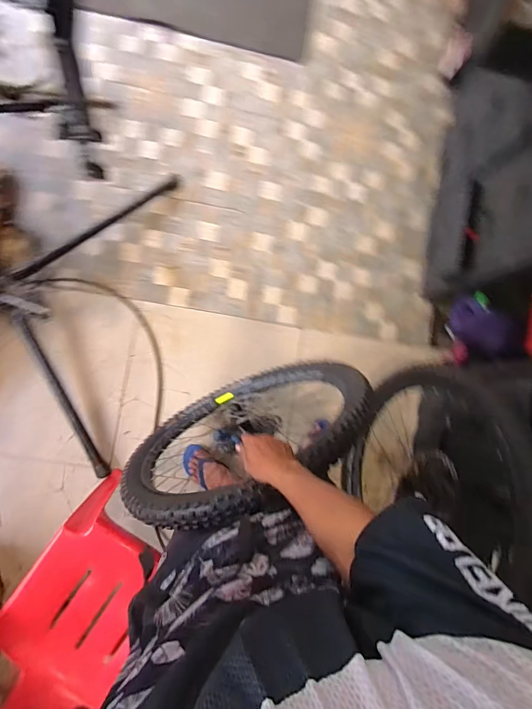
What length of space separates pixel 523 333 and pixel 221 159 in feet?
4.115

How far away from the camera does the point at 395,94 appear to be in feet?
5.174

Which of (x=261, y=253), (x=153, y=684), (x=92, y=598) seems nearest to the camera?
(x=153, y=684)

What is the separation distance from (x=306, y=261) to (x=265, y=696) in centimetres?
138.5

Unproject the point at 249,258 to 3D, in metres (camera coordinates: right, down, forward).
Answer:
(-0.061, -0.357, 1.466)

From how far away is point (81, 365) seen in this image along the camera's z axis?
4.419 ft

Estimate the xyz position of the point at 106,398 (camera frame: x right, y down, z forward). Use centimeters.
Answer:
(-55.0, 15.1, 136.1)

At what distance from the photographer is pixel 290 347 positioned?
1452 millimetres

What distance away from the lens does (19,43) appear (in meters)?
1.293

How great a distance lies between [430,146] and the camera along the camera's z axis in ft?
5.138

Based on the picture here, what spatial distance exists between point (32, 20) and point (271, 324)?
1259mm

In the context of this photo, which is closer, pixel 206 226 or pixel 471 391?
pixel 471 391

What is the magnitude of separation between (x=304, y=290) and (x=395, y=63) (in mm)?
993

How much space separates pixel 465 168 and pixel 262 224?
2.461 feet

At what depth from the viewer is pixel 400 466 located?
1.367 metres

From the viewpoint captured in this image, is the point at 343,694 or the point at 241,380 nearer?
the point at 343,694

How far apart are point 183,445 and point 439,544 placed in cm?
107.4

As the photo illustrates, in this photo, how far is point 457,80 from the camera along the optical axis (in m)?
1.567

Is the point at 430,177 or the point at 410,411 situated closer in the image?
the point at 410,411

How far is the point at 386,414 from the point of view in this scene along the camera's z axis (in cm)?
132.0

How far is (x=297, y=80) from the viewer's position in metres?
1.548

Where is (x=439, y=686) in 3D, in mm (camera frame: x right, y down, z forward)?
(92, 177, 210)

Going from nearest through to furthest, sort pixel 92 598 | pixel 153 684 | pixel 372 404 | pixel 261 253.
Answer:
pixel 153 684 < pixel 92 598 < pixel 372 404 < pixel 261 253
